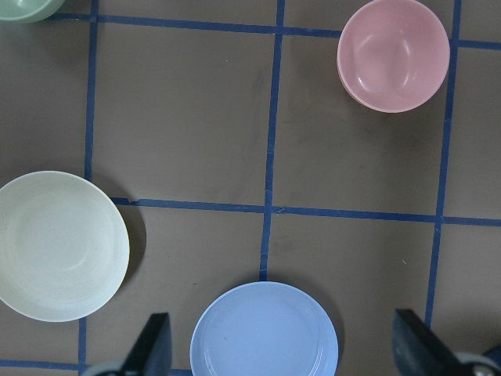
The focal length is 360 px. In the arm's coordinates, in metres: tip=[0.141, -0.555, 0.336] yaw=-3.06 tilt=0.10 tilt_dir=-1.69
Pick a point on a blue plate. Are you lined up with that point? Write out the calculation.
Blue plate: at (264, 332)
Going straight down, the gripper lands at: (256, 227)
Offset right in the picture ≈ 0.008 m
Offset up in the picture ≈ -0.148 m
Picture right, in the arm's axes = (cos(yaw), sin(yaw)) = (cos(-3.06), sin(-3.06)) = (-0.997, -0.082)
Picture up, in the arm's axes = (-sin(yaw), cos(yaw)) = (0.082, -0.997)
Move = offset right * picture right + offset up * picture up = 0.008 * (-0.997, -0.082) + (-0.148) * (0.082, -0.997) = (-0.020, 0.147) m
New position = tip + move = (0.141, -0.555) + (-0.020, 0.147) = (0.121, -0.408) m
Length of the move = sqrt((-0.020)^2 + 0.147^2) = 0.148 m
Lined up (within 0.02 m)? 0.148 >= 0.02, so no
